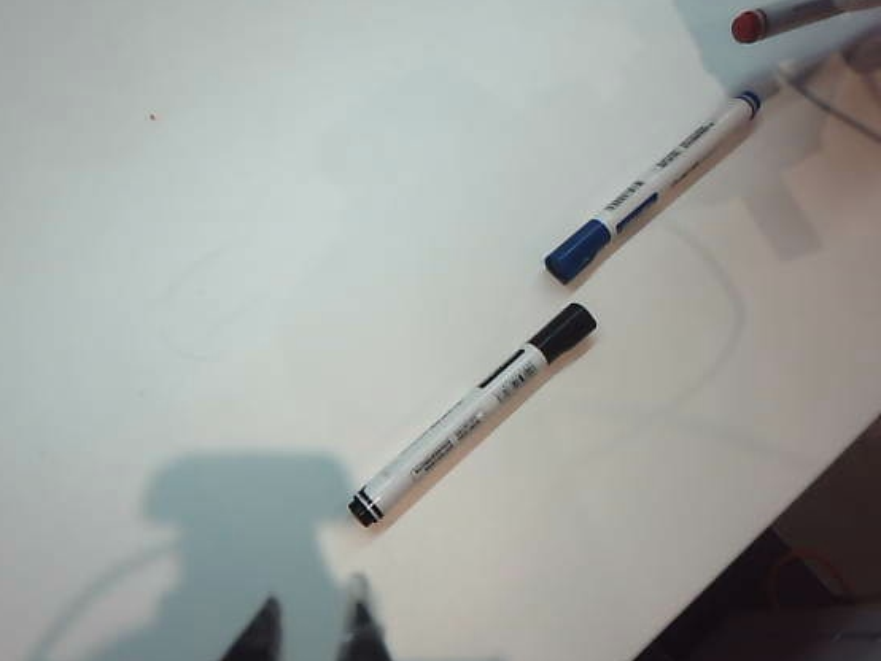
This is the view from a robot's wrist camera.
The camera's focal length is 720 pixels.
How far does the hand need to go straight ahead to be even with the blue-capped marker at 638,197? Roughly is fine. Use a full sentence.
For the fingertips to be even with the blue-capped marker at 638,197, the arm must advance 28 cm.
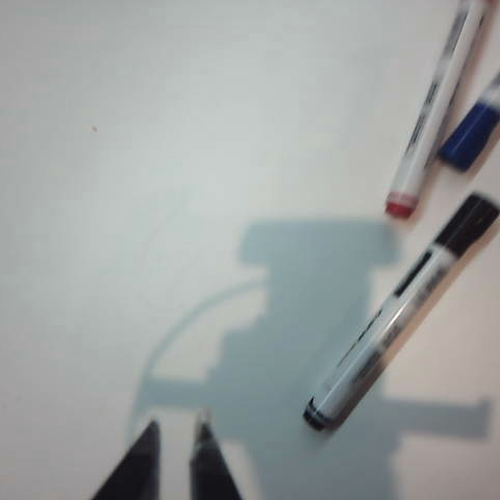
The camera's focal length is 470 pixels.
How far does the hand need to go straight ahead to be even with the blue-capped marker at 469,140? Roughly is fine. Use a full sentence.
For the fingertips to be even with the blue-capped marker at 469,140, the arm must advance 17 cm.
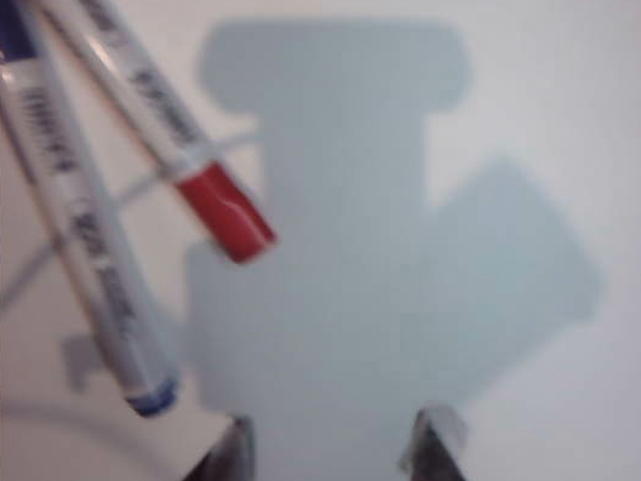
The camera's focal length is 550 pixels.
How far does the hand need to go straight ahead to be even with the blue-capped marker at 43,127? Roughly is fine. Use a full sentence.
For the fingertips to be even with the blue-capped marker at 43,127, the arm must advance 8 cm.
